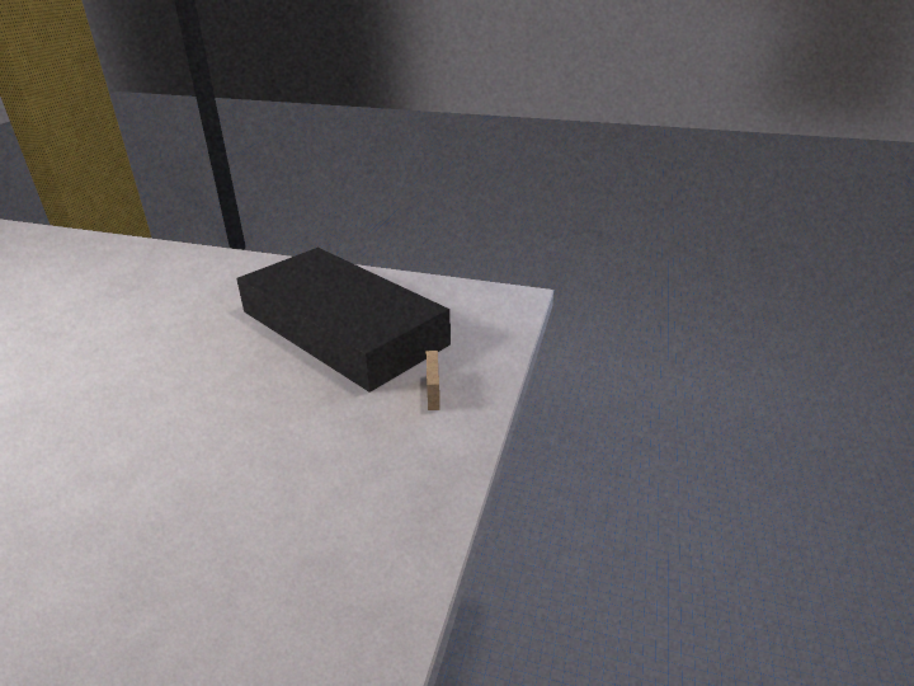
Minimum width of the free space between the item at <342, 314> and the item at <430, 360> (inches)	1 inch
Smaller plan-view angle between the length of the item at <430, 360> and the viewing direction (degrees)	3 degrees
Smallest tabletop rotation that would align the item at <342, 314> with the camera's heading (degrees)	47 degrees
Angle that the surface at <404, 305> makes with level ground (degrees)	0 degrees
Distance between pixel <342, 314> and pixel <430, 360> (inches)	5 inches
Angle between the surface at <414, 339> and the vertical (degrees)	0 degrees
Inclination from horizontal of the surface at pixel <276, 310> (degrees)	89 degrees
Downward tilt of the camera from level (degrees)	33 degrees
